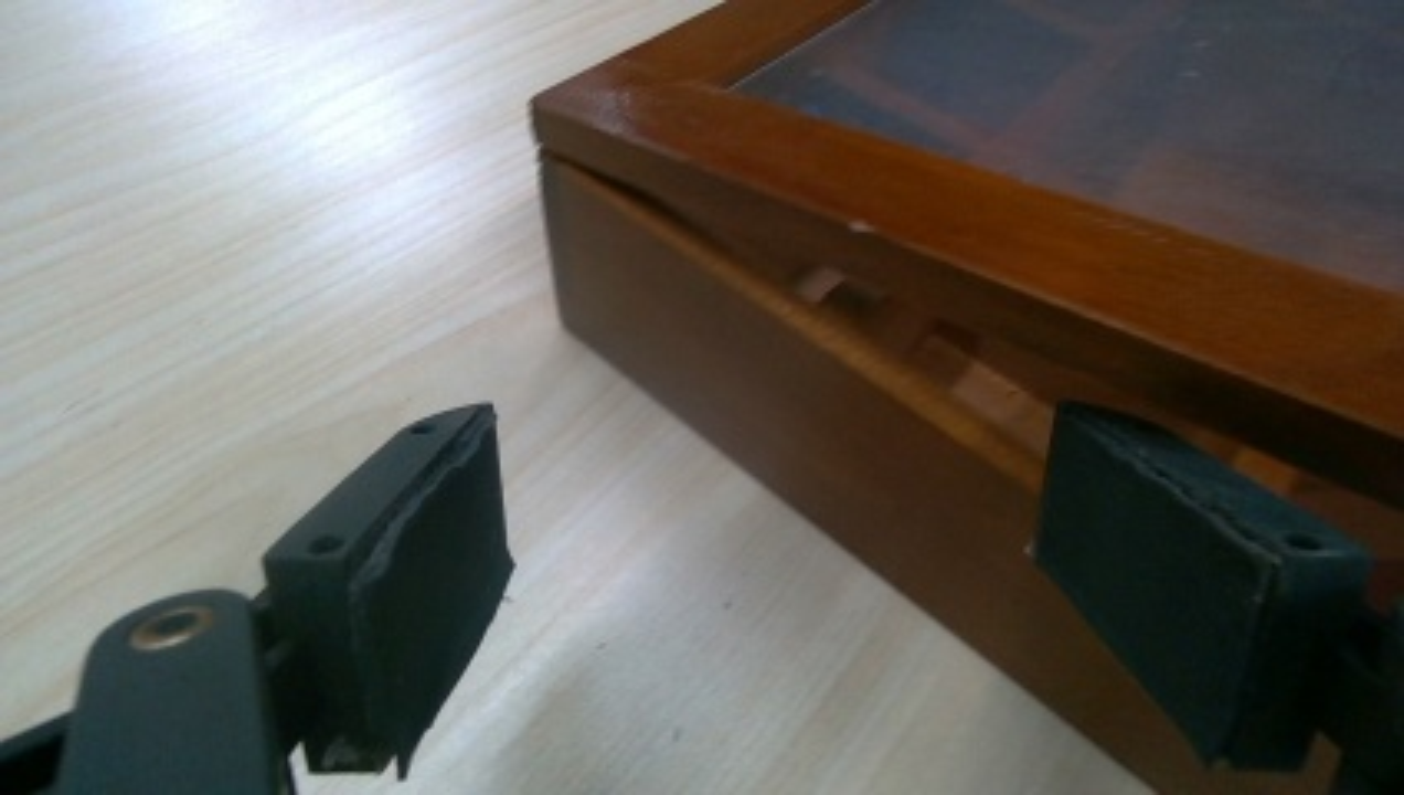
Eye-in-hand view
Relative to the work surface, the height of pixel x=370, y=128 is 0.0 centimetres.
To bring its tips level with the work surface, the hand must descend 4.4 centimetres.
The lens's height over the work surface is 14.1 centimetres.
